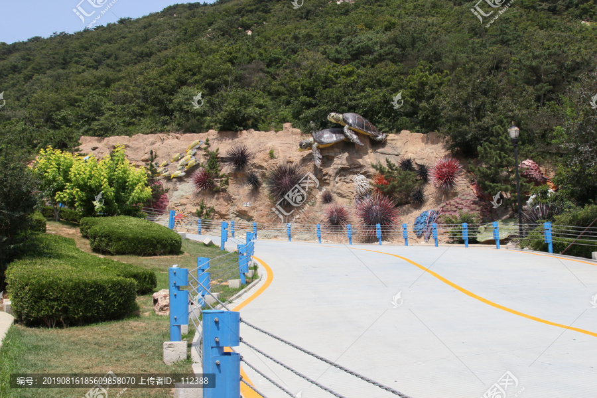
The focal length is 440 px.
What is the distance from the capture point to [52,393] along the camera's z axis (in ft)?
15.6

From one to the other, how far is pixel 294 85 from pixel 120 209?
21.8 m

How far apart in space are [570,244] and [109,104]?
41.4 m

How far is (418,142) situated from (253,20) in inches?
1870

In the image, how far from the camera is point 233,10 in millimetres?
74625

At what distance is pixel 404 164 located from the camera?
2997cm

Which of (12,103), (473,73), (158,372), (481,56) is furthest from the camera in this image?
(12,103)

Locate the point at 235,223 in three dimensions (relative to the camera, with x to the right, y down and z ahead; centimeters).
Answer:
(-465, 182, 3212)

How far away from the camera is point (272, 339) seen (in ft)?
22.9

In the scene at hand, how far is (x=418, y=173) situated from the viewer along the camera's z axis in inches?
1158

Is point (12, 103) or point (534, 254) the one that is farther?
point (12, 103)

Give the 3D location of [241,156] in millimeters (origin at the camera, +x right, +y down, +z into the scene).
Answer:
(-4336, -3233, 33094)

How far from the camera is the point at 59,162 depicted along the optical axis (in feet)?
64.7

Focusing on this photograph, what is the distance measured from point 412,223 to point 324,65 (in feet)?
59.5

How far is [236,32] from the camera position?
6562cm

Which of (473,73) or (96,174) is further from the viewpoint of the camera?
(473,73)

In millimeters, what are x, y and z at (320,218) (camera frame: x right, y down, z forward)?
(1547, 1362, 30484)

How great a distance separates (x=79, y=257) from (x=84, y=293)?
4902 millimetres

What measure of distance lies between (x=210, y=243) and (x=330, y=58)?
3028 cm

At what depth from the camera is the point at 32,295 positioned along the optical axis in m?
7.68

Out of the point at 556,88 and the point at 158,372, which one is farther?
the point at 556,88

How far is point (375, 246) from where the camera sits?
2245 centimetres

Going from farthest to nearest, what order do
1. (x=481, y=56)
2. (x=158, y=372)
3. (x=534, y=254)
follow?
(x=481, y=56)
(x=534, y=254)
(x=158, y=372)
